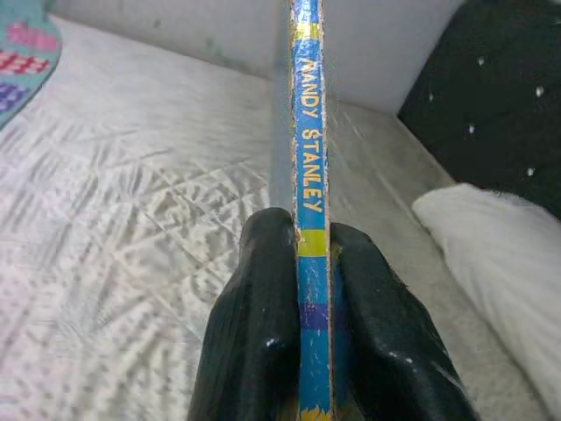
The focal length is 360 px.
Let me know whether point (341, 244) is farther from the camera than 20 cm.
No

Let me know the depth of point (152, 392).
The range from the camera to point (152, 392) is 40.2 cm.

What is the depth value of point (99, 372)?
Along the camera's viewing axis, point (99, 372) is 40.0 cm out.

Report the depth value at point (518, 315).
The depth of point (518, 315) is 64.3 cm.

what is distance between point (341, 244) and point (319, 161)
Taking depth into account, point (341, 244) and point (319, 161) are 2.0 cm apart.

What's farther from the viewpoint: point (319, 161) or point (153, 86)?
Measured from the camera, the farther of point (319, 161) and point (153, 86) is point (153, 86).

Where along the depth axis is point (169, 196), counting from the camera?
Point (169, 196) is at a depth of 67.2 cm.

